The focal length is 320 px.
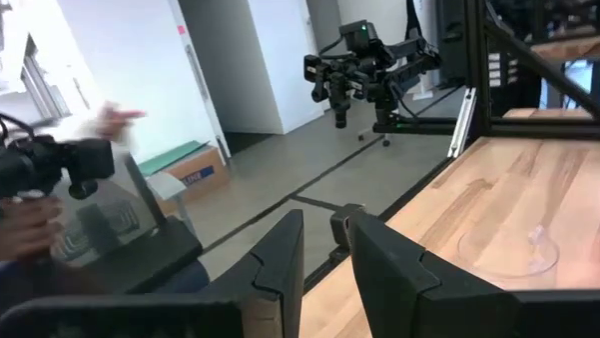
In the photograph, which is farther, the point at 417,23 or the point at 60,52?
the point at 417,23

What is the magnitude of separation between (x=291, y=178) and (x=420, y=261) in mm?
3020

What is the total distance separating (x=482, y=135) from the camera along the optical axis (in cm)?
68.8

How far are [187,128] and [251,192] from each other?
45.23 inches

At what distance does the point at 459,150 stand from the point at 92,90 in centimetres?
334.4

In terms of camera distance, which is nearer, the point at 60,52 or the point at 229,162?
the point at 60,52

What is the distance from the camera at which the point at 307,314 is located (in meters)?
0.37

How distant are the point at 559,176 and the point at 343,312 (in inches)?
15.65

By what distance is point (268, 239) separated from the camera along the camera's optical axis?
8.1 cm

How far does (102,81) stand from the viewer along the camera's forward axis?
3.05 metres

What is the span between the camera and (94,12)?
9.595 ft

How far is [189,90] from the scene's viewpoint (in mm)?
3520

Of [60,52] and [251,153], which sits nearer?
[60,52]

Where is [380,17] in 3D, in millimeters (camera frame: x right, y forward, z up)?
(1096, 4368, 2049)

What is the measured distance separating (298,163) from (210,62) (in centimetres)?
210.1

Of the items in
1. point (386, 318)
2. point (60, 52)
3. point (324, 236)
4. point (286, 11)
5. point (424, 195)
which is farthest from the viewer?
point (286, 11)

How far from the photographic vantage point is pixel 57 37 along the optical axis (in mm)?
2910

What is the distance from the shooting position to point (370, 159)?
301.4 centimetres

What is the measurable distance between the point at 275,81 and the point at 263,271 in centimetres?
413.4

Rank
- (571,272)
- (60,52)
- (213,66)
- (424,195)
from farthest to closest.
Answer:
(213,66), (60,52), (424,195), (571,272)

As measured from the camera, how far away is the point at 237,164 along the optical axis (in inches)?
153.42

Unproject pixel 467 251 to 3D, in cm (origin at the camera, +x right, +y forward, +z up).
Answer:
(20.6, 39.4, -10.1)

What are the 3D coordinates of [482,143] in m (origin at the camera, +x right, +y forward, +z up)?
(0.375, 0.659, 0.052)
